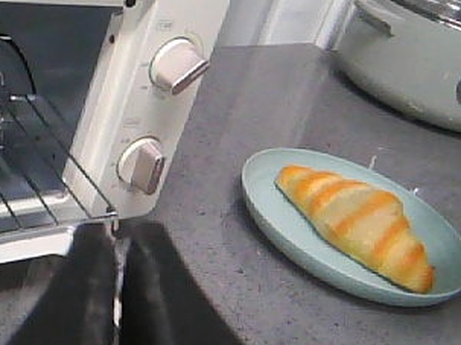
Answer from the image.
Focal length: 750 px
How long is the bread located at (358, 216) please? A rough figure will do. Use a full sentence.
Taking its longest dimension, the bread located at (358, 216) measures about 14 centimetres.
